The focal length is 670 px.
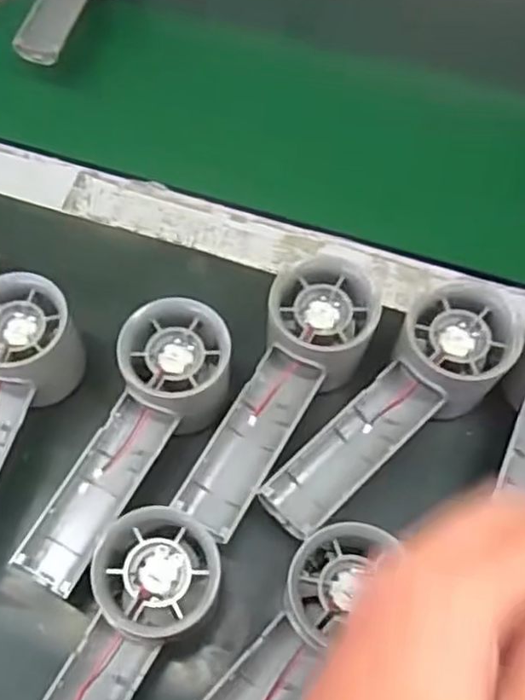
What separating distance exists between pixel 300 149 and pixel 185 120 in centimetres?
17.0

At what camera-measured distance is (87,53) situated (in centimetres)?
90.4

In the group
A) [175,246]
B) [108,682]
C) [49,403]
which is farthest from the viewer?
[175,246]

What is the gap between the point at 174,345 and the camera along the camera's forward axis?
0.353 metres

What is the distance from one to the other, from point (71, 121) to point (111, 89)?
72 mm

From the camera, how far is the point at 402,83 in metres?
0.949

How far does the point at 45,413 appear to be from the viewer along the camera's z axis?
378mm

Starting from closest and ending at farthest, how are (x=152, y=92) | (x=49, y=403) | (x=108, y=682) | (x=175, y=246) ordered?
(x=108, y=682) < (x=49, y=403) < (x=175, y=246) < (x=152, y=92)

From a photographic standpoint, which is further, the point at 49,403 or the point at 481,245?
the point at 481,245

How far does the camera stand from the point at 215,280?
16.84 inches

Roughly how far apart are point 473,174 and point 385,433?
2.238 feet

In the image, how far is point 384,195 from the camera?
0.991 m

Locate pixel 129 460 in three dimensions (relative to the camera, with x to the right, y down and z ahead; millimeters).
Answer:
(-71, 59, 346)

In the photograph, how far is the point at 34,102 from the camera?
874 mm

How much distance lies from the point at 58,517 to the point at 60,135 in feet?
2.351

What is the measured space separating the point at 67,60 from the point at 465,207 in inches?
22.10

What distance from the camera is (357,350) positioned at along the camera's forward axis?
390 millimetres

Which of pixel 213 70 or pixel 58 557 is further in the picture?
pixel 213 70

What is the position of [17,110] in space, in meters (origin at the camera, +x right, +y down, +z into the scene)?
(-0.314, -0.302, 0.864)

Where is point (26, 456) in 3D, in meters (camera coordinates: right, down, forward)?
(-0.134, 0.061, 0.367)

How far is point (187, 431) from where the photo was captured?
353 millimetres

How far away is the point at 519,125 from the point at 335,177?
0.241m

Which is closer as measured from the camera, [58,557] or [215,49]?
[58,557]
